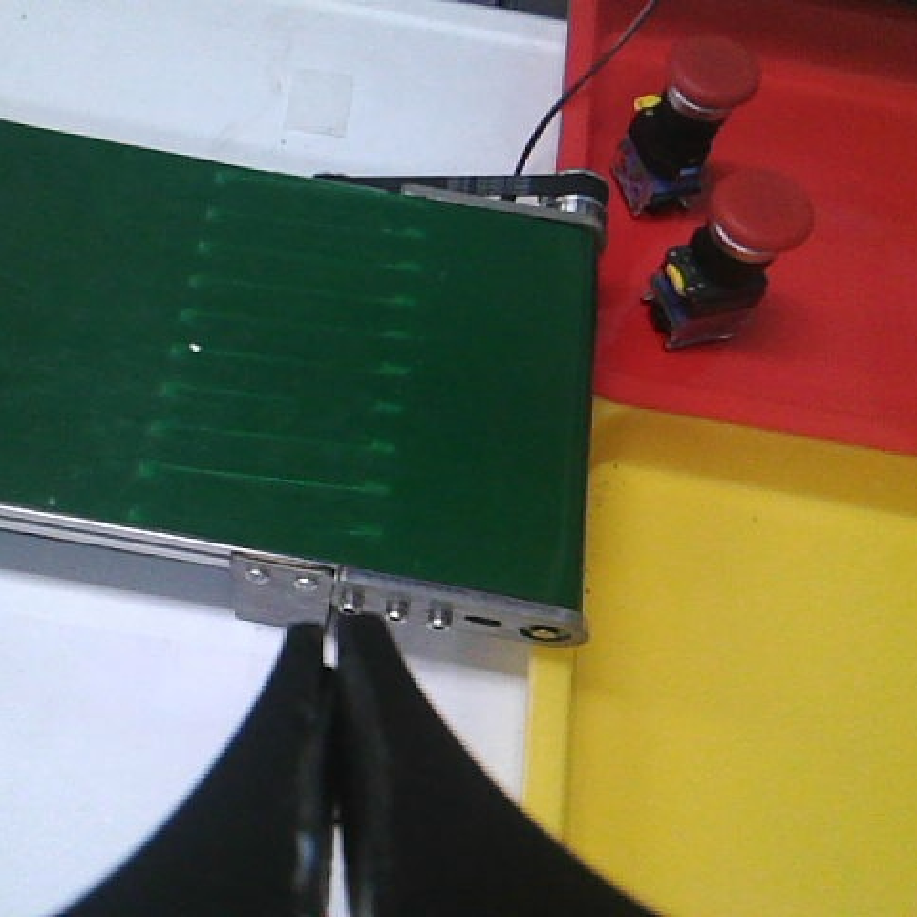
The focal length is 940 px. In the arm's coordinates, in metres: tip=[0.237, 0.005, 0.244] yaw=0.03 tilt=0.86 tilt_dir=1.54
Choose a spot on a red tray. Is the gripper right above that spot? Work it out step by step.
Red tray: at (837, 358)
Going straight down, the gripper lands at: (303, 859)
Gap right in the image ≈ 0.234 m
Gap up in the image ≈ 0.201 m
Image right, in the arm's axes = (cos(yaw), sin(yaw)) = (cos(0.03), sin(0.03)) = (1.000, 0.030)
Image up, in the arm's axes = (-sin(yaw), cos(yaw)) = (-0.030, 1.000)
Move = gap right · image right + gap up · image up = 0.234 · (1.000, 0.030) + 0.201 · (-0.030, 1.000) = (0.228, 0.208) m
Target = tip + move = (0.237, 0.005) + (0.228, 0.208) = (0.465, 0.213) m
Distance to move = √(0.228² + 0.208²) = 0.309 m
Lined up (within 0.02 m)? 0.309 ≥ 0.02, so no
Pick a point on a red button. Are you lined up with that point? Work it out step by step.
Red button: at (713, 71)
Going straight down, the gripper lands at: (303, 859)
Gap right in the image ≈ 0.164 m
Gap up in the image ≈ 0.286 m
Image right, in the arm's axes = (cos(yaw), sin(yaw)) = (cos(0.03), sin(0.03)) = (1.000, 0.030)
Image up, in the arm's axes = (-sin(yaw), cos(yaw)) = (-0.030, 1.000)
Move = gap right · image right + gap up · image up = 0.164 · (1.000, 0.030) + 0.286 · (-0.030, 1.000) = (0.155, 0.291) m
Target = tip + move = (0.237, 0.005) + (0.155, 0.291) = (0.392, 0.296) m
Distance to move = √(0.155² + 0.291²) = 0.330 m
Lined up (within 0.02 m)? 0.330 ≥ 0.02, so no
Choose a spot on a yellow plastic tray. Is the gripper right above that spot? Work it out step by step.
Yellow plastic tray: at (740, 746)
Going straight down, the gripper lands at: (303, 859)
Gap right in the image ≈ 0.157 m
Gap up in the image ≈ 0.037 m
Image right, in the arm's axes = (cos(yaw), sin(yaw)) = (cos(0.03), sin(0.03)) = (1.000, 0.030)
Image up, in the arm's axes = (-sin(yaw), cos(yaw)) = (-0.030, 1.000)
Move = gap right · image right + gap up · image up = 0.157 · (1.000, 0.030) + 0.037 · (-0.030, 1.000) = (0.156, 0.042) m
Target = tip + move = (0.237, 0.005) + (0.156, 0.042) = (0.393, 0.047) m
Distance to move = √(0.156² + 0.042²) = 0.162 m
Lined up (within 0.02 m)? 0.162 ≥ 0.02, so no
